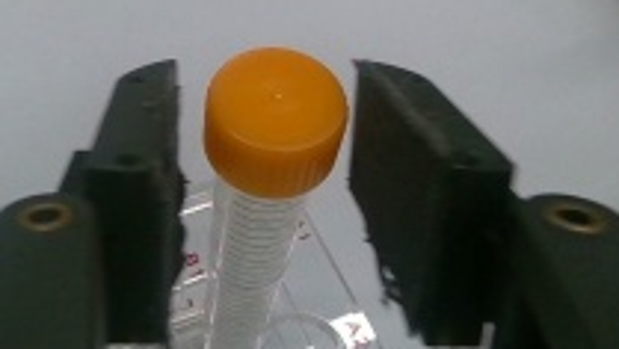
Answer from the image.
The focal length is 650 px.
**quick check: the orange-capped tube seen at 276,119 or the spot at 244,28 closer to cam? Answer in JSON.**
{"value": "orange-capped tube seen at 276,119"}

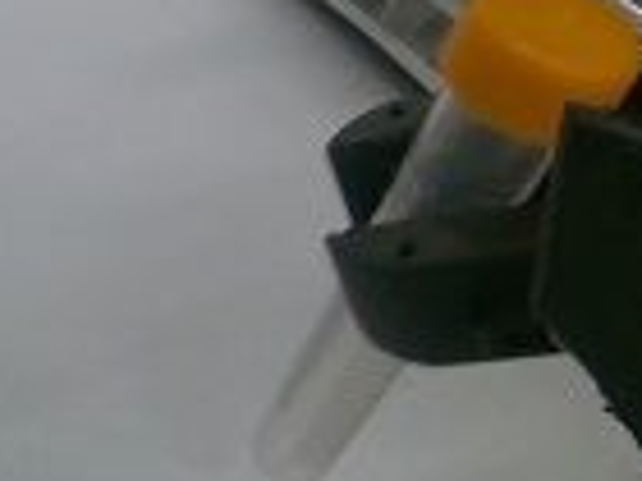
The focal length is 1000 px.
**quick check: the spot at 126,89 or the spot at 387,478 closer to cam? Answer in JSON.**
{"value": "spot at 387,478"}

